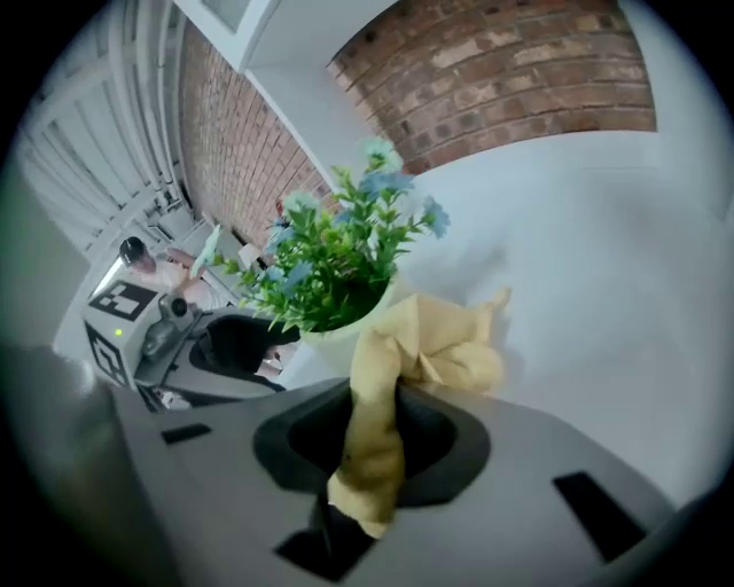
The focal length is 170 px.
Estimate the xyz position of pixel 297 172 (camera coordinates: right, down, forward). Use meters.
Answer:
(-0.360, -0.570, 0.693)

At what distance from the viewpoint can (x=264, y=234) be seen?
1396mm

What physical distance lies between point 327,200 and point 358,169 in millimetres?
469

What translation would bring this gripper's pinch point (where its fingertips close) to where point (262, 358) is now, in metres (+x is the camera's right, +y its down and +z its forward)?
(-0.116, 0.021, 0.060)

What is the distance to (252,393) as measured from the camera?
9.3 cm

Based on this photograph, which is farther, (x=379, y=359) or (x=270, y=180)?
(x=270, y=180)

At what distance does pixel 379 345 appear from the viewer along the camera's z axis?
10.2 centimetres

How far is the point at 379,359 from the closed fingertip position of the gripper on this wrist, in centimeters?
2.0

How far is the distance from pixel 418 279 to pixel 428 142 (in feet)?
1.444

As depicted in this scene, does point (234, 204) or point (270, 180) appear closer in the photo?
point (270, 180)

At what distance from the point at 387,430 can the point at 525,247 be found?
0.253m

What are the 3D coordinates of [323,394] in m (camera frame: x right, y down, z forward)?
(-0.024, 0.052, 0.077)

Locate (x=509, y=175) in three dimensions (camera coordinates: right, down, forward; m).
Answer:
(0.323, -0.274, 0.299)

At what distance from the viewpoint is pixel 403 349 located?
0.105 meters

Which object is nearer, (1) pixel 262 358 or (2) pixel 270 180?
(1) pixel 262 358

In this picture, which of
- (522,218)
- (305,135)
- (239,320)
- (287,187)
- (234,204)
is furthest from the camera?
(234,204)

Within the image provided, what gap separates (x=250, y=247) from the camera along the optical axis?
1.455m

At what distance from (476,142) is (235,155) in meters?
1.317

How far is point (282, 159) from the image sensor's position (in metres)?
0.665

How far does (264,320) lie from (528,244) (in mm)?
329

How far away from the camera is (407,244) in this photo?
0.344 m

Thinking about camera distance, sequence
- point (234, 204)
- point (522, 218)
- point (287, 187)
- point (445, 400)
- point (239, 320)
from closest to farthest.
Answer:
1. point (445, 400)
2. point (239, 320)
3. point (522, 218)
4. point (287, 187)
5. point (234, 204)

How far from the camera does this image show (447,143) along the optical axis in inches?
14.61

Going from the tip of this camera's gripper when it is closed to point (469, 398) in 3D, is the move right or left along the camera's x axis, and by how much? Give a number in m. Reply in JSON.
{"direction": "right", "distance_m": 0.052}

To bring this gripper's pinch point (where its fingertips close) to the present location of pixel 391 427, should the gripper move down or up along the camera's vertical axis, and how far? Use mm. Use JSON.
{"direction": "down", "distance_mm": 29}

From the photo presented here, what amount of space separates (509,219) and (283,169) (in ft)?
3.171

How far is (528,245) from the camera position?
177mm
